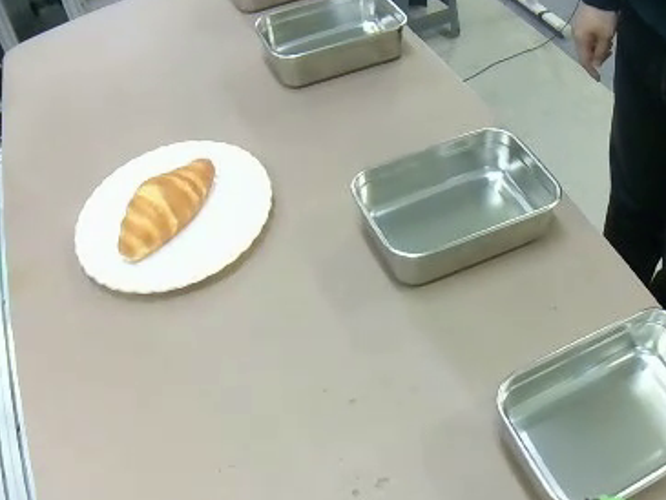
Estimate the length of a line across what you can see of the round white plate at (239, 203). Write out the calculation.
Physical size ≈ 22.3 cm
Edges: (80, 262), (265, 170)
Size in pixels = √((265 − 80)² + (262 − 170)²) = 207 px
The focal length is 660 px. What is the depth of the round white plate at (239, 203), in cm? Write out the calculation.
Depth = focal length × physical size / size in pixels = 660 × 22.3 / 207 = 71.1 cm
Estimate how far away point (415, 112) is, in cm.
76.0
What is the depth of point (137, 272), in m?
0.637
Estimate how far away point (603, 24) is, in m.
0.915
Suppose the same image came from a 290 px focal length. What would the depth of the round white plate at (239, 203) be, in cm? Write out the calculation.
Depth = focal length × physical size / size in pixels = 290 × 22.3 / 207 = 31.2 cm
